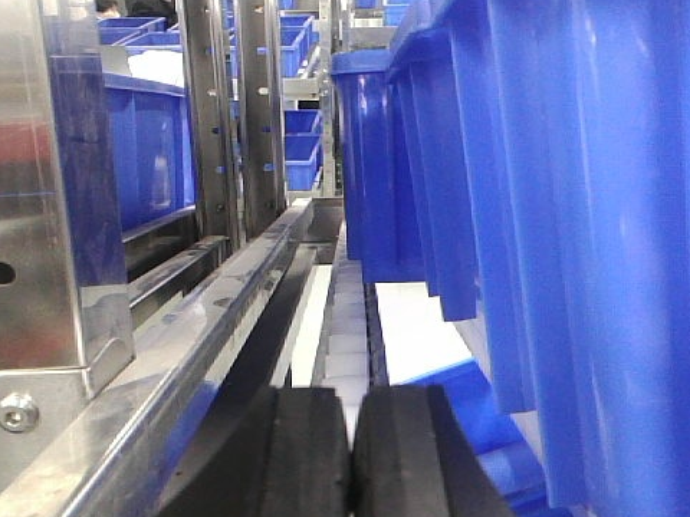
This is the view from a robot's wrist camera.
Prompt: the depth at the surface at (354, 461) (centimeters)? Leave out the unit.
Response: 9

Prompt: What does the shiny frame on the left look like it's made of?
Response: Metal, probably steel or aluminium

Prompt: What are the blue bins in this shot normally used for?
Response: They're normally used for storing and carrying parts or goods.

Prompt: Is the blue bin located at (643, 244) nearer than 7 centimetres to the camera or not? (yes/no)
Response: No.

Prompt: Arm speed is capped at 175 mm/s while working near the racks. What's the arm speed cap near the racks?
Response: The arm speed cap near the racks is 175 mm/s.

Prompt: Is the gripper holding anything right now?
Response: No, the dark fingers at the bottom of the view don't appear to be holding anything.

